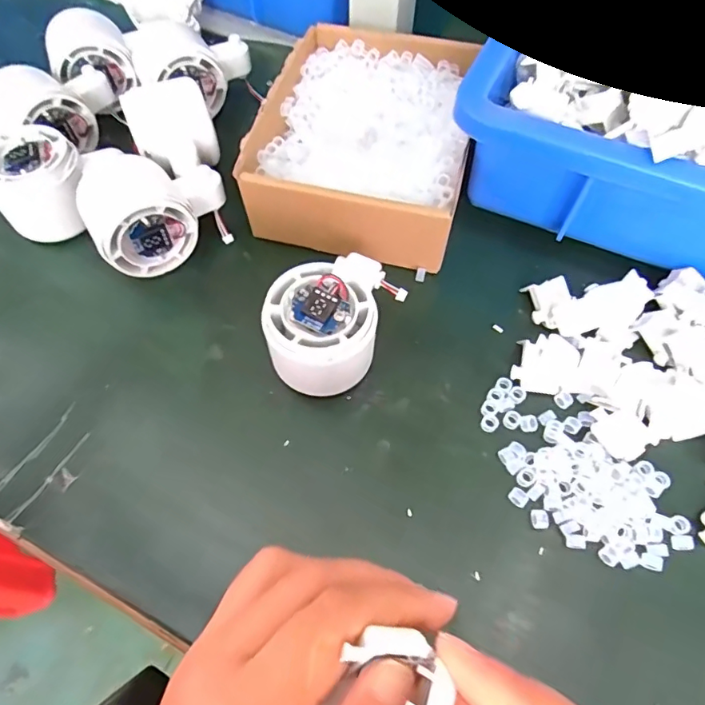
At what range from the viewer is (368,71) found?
368 millimetres

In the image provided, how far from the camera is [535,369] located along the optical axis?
28.4 centimetres

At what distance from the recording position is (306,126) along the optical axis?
0.348 metres

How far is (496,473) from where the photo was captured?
0.855 feet

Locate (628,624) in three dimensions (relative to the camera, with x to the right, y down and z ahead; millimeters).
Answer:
(126, 124, 229)

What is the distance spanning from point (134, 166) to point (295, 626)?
284 mm

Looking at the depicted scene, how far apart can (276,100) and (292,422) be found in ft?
0.702

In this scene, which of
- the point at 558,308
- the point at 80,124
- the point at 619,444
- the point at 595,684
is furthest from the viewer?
the point at 80,124

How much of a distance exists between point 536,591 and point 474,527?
0.038m

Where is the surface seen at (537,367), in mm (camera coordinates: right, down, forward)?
(105, 8, 284)

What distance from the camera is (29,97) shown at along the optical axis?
32.9cm

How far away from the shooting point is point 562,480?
255 millimetres

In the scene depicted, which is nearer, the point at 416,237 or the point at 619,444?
the point at 619,444

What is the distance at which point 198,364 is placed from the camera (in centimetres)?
29.5

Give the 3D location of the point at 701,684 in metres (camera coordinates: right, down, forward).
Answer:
(0.151, 0.144, 0.218)

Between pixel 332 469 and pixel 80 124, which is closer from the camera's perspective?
pixel 332 469

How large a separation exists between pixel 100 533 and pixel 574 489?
0.238 metres

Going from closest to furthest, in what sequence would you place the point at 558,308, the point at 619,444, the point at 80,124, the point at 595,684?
the point at 595,684, the point at 619,444, the point at 558,308, the point at 80,124

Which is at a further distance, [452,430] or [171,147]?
[171,147]

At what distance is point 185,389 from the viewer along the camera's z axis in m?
0.286

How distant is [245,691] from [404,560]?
110 millimetres

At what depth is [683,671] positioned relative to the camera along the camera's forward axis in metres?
0.221

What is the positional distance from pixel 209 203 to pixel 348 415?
0.544 ft
